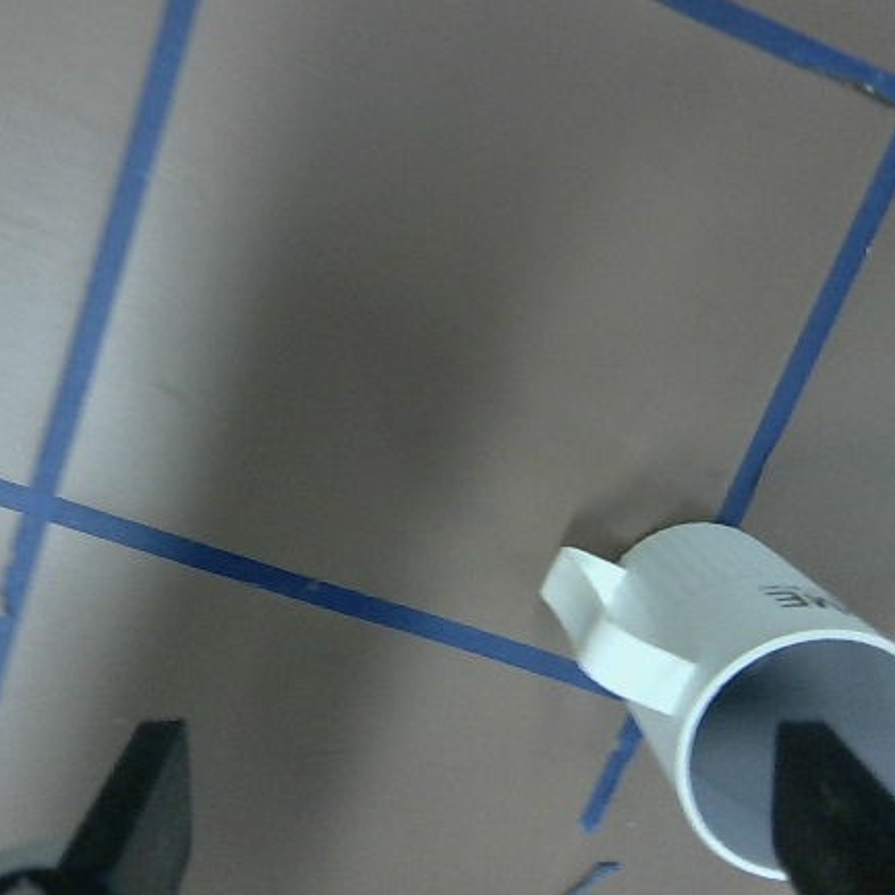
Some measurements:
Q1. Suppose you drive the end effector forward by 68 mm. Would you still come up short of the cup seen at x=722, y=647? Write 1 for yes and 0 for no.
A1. 1

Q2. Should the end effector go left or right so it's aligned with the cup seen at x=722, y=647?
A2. Right

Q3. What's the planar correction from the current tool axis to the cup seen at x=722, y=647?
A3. Right 82 mm and down 29 mm

